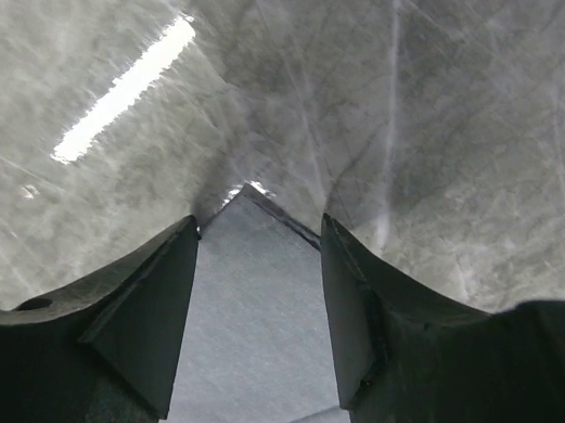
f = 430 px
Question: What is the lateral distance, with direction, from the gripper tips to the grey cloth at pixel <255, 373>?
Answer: 0.002 metres to the left.

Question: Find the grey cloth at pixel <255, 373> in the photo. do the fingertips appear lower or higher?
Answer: Higher.

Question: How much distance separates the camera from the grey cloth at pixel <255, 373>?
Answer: 0.194 metres.

